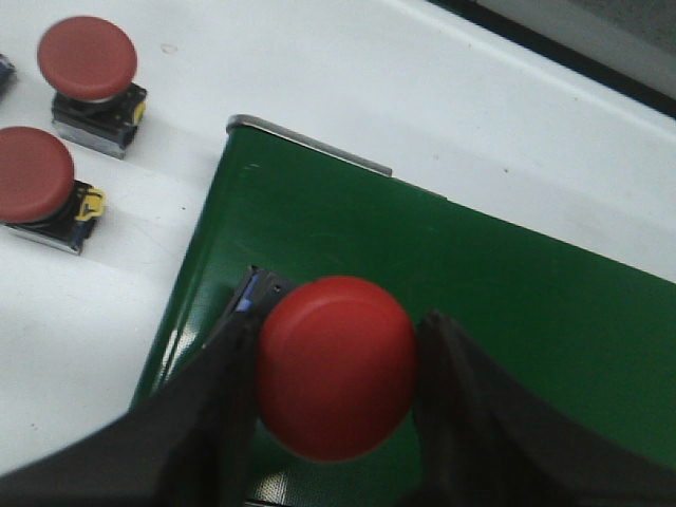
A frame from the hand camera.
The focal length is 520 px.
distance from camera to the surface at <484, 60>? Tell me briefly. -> Roughly 15.1 in.
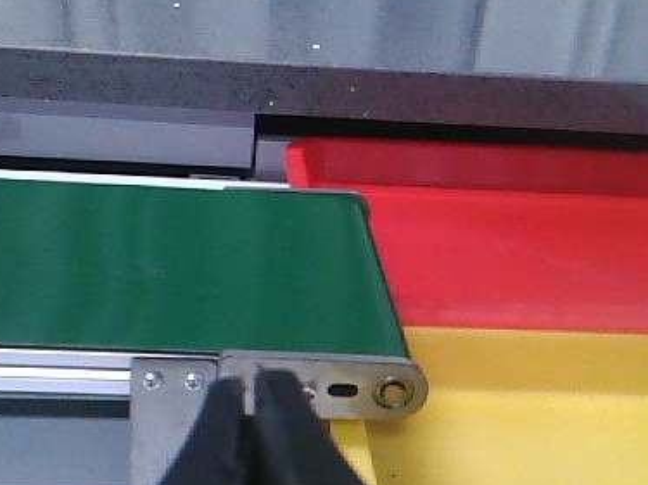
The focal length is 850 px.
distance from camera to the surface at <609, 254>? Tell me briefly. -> Roughly 22.9 in.
